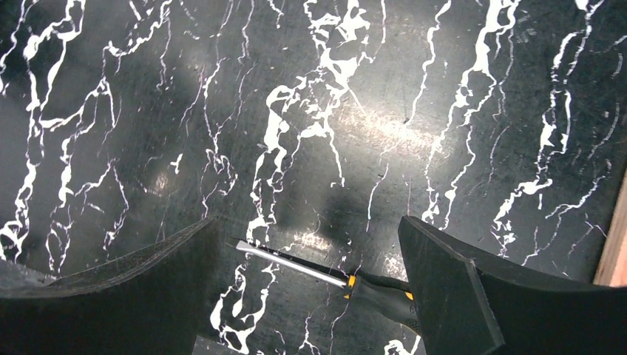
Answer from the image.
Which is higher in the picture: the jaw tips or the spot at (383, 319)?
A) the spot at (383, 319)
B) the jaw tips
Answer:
B
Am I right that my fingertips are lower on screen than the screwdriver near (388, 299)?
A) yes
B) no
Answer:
B
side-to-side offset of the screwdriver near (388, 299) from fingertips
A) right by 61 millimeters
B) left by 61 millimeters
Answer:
A
